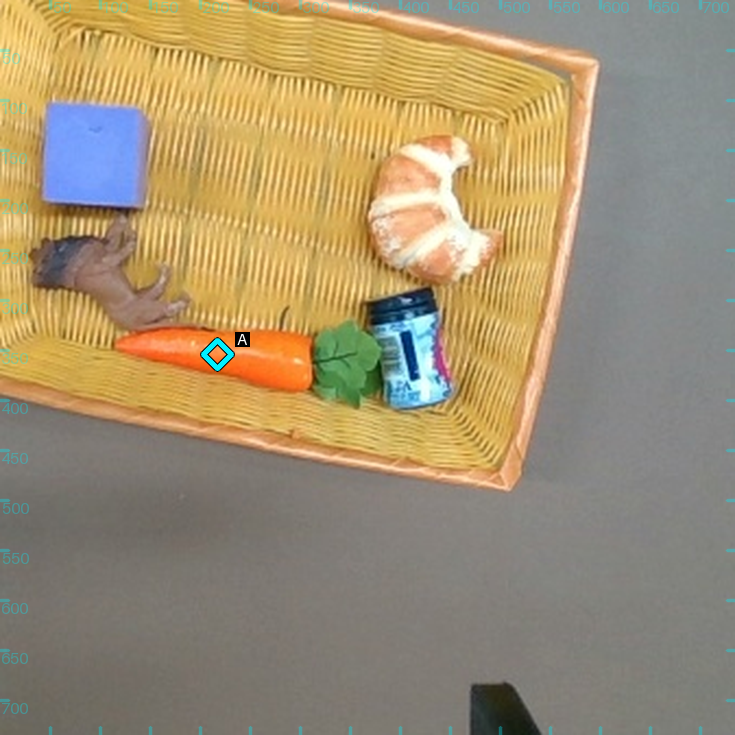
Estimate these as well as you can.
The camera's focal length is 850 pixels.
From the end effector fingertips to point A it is 0.440 m.
